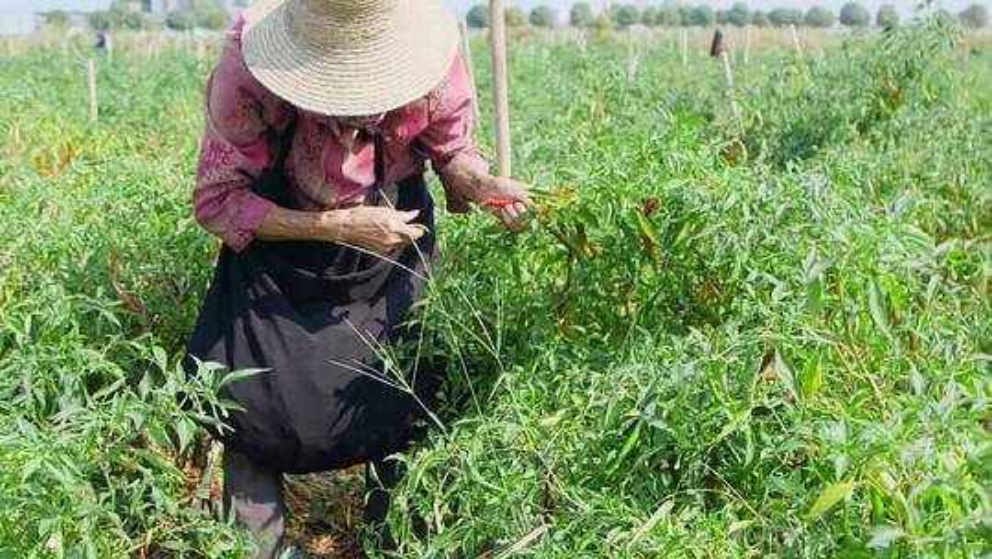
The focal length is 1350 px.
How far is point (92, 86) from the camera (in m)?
8.129
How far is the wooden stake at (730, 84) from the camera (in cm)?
591.4
